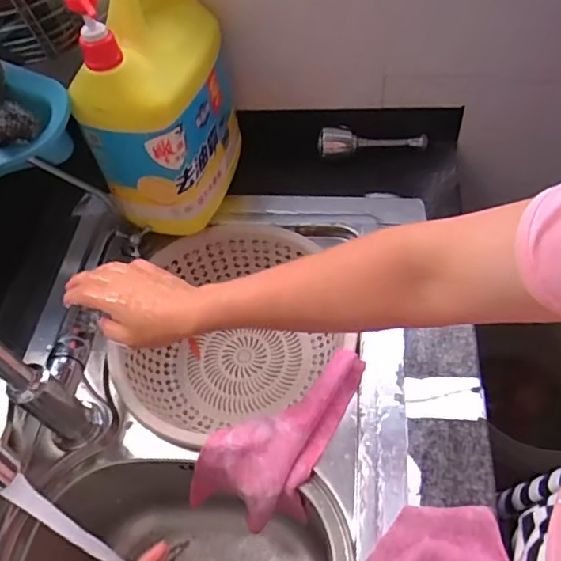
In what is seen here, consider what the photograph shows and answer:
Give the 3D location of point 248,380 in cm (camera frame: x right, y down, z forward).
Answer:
(-4.2, 13.4, 74.0)

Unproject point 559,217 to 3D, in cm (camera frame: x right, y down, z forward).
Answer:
(15.1, -3.4, 29.4)

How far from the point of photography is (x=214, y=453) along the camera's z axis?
1.935 ft

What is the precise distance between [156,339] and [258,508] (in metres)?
0.23

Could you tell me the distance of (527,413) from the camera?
1.27 meters

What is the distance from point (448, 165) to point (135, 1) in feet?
1.53

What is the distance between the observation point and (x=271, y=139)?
799 mm

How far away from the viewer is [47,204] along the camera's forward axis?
77.5 cm

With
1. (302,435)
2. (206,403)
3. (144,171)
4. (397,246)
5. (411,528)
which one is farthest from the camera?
(206,403)

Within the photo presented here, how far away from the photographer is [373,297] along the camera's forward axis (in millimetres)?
414

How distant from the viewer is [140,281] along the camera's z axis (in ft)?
1.72

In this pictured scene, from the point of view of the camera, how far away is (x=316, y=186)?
0.79 m

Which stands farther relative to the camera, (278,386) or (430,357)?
(278,386)

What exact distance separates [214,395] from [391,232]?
0.41 metres

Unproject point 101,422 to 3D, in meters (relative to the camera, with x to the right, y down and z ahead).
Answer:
(-0.203, 0.161, 0.637)

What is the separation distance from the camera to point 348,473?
22.20 inches

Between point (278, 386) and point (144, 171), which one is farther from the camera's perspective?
point (278, 386)

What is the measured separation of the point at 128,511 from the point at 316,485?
0.27 meters

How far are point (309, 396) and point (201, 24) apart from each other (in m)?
0.44

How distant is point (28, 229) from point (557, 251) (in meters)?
0.68

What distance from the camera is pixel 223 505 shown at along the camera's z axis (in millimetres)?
711

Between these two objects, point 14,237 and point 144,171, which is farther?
point 14,237

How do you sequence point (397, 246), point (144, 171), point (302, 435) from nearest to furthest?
point (397, 246), point (302, 435), point (144, 171)
